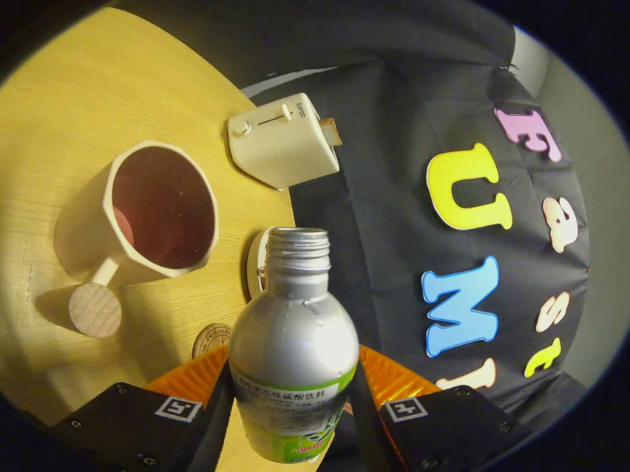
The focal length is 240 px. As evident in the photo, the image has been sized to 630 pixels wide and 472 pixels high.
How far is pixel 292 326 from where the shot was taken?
87mm

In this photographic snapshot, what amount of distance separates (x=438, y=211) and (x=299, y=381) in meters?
0.717

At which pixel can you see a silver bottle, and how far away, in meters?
(291, 337), 0.085 meters

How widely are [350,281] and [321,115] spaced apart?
64.2cm

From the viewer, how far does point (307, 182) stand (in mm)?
740

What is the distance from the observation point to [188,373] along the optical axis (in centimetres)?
8.8

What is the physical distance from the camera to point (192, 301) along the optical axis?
227 millimetres

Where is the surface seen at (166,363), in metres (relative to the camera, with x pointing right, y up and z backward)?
(-0.137, -0.135, -0.164)

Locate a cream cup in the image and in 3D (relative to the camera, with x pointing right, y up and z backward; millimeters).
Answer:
(163, 208), at (-110, 25, -152)

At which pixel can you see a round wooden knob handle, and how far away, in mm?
(95,309), 51 mm

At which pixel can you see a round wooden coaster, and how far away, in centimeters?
[210, 340], 22.5 centimeters

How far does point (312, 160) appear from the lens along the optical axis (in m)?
0.423

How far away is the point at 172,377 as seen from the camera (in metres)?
0.080

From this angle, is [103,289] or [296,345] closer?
[103,289]

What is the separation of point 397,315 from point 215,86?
0.847 m

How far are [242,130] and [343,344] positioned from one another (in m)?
0.395

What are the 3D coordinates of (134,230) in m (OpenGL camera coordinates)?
(-0.146, 0.008, -0.158)

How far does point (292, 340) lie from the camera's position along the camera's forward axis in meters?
0.085

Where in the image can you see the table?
[39, 160]

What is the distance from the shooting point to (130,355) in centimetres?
13.4

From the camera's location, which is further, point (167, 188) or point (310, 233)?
point (167, 188)

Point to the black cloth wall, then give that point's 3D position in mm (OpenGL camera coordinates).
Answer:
(403, 219), at (263, 60, -687)

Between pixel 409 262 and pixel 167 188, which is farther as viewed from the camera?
pixel 409 262
